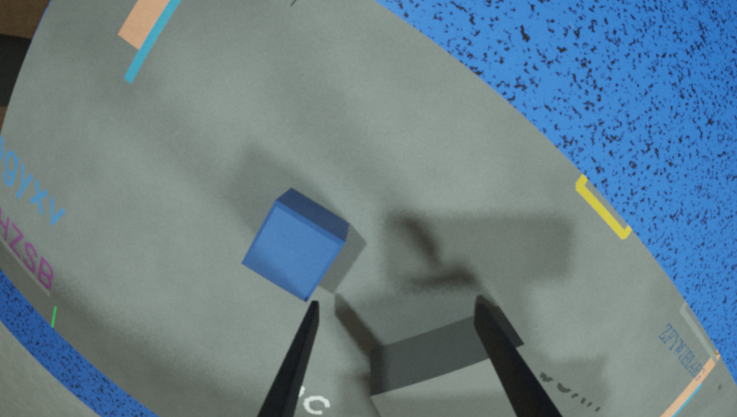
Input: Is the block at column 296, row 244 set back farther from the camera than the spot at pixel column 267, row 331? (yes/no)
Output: No
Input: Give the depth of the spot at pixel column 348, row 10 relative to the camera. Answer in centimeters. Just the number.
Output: 11.2
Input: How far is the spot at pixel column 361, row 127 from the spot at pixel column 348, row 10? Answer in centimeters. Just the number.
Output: 4.3
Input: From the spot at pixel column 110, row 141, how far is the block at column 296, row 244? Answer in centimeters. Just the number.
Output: 9.7
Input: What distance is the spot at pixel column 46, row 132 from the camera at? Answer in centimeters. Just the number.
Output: 12.1
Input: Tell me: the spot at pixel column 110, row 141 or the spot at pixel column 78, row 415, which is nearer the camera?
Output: spot at pixel column 110, row 141
